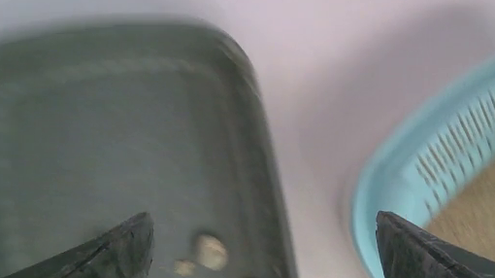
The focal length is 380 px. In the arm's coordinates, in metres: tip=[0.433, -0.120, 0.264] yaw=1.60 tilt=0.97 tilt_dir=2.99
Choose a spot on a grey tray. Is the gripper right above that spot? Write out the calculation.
Grey tray: at (90, 125)
Where the gripper would land: (207, 209)
Gap right in the image ≈ -0.112 m
Gap up in the image ≈ 0.082 m
Image right, in the arm's axes = (cos(yaw), sin(yaw)) = (cos(1.60), sin(1.60)) = (-0.029, 1.000)
Image up, in the arm's axes = (-sin(yaw), cos(yaw)) = (-1.000, -0.029)
Move = gap right · image right + gap up · image up = -0.112 · (-0.029, 1.000) + 0.082 · (-1.000, -0.029) = (-0.079, -0.114) m
Target = tip + move = (0.433, -0.120) + (-0.079, -0.114) = (0.354, -0.234) m
Length of the move = √((-0.079)² + (-0.114)²) = 0.139 m
Lined up (within 0.02 m)? 0.139 ≥ 0.02, so no
